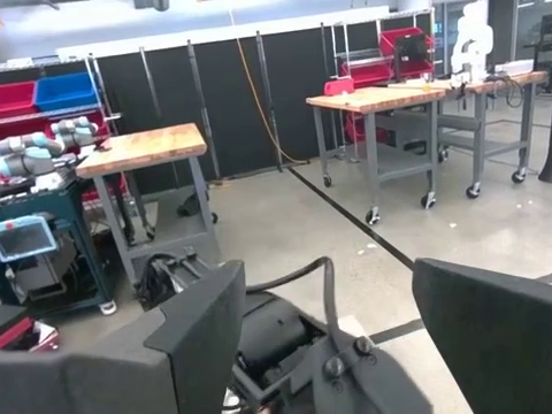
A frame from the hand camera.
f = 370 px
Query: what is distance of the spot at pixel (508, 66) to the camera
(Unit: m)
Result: roughly 3.14m
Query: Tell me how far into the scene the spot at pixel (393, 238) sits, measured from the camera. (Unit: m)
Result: roughly 2.85m
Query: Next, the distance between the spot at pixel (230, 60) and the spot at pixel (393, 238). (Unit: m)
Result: roughly 2.98m
